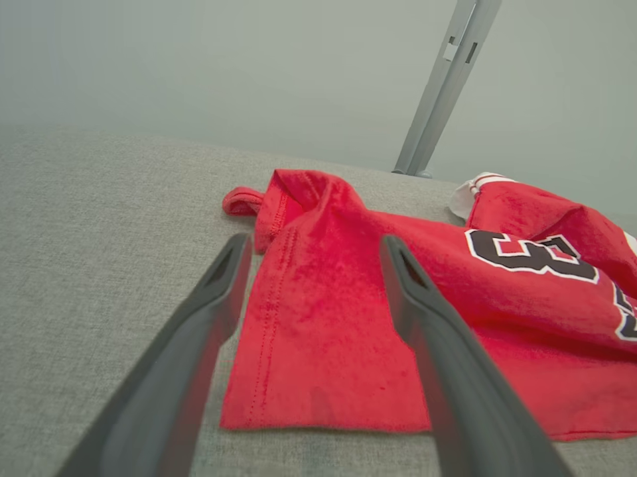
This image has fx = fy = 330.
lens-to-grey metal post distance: 61.2 cm
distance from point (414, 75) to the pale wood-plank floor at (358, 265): not found
